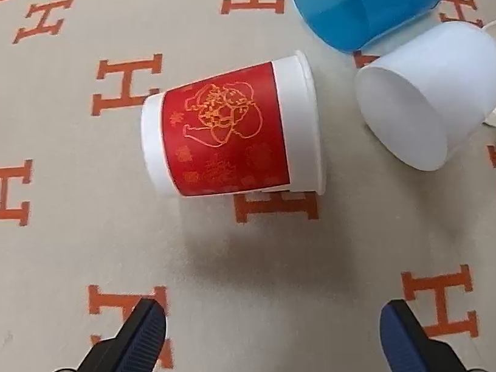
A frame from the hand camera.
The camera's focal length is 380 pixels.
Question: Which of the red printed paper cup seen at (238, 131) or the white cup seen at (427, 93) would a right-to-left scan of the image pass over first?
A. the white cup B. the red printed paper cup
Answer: A

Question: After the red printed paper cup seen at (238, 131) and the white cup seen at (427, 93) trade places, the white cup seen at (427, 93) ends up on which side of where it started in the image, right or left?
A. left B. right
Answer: A

